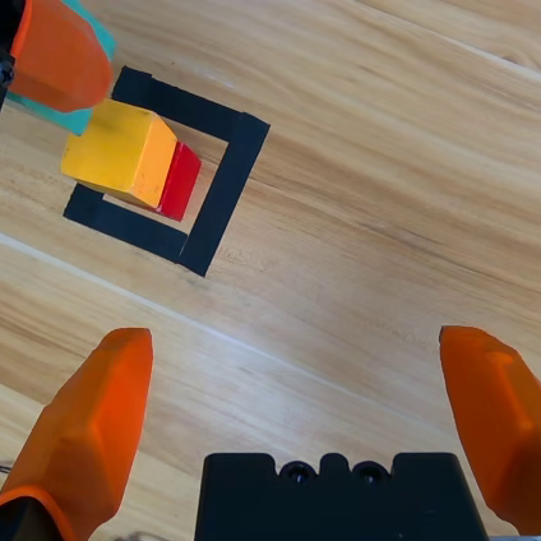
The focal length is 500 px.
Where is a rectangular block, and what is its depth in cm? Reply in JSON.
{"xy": [184, 169], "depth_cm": 28.5}
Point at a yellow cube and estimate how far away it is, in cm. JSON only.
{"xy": [121, 153], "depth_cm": 23.4}
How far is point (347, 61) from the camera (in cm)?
30.2
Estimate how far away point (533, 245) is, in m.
0.29
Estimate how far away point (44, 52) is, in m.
0.14
